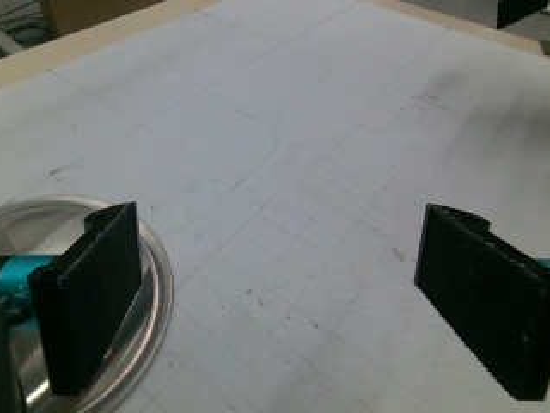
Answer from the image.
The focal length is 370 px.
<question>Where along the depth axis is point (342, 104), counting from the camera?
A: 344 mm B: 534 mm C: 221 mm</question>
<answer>A: 344 mm</answer>
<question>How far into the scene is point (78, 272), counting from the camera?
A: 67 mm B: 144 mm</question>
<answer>A: 67 mm</answer>
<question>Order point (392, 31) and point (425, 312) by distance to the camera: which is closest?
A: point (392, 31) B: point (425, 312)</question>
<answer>B: point (425, 312)</answer>
